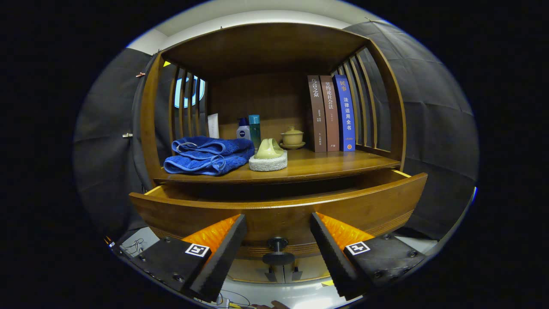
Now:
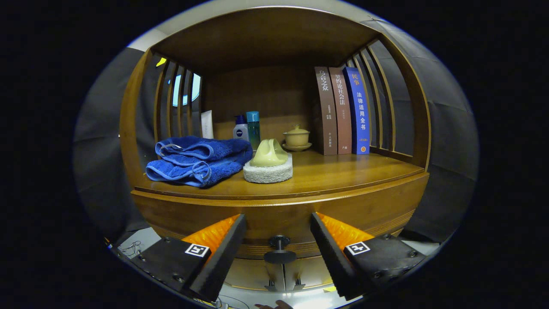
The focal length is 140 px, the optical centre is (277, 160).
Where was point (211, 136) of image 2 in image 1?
[217, 136]
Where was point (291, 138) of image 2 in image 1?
[287, 138]
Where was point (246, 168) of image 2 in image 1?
[251, 160]
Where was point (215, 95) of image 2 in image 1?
[219, 99]
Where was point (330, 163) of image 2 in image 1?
[320, 158]
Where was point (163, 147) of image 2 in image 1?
[179, 145]
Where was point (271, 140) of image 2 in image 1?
[270, 140]
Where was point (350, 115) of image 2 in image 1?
[338, 117]
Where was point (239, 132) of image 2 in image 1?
[242, 133]
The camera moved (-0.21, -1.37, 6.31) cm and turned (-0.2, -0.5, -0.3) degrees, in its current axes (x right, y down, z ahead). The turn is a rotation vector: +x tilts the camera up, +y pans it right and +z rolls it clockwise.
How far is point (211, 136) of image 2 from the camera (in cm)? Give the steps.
In image 1: (217, 136)
Lens distortion: too large to triangulate
Depth by eye: about 40.6 cm
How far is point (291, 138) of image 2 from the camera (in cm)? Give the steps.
In image 1: (287, 138)
Lens distortion: small
With the camera's turn undone = (287, 138) rotated by (0.2, 0.5, 0.3) degrees = (288, 138)
Parallax in x = 288 - 291 = -3 px, too small to triangulate
Depth by eye: about 38.3 cm
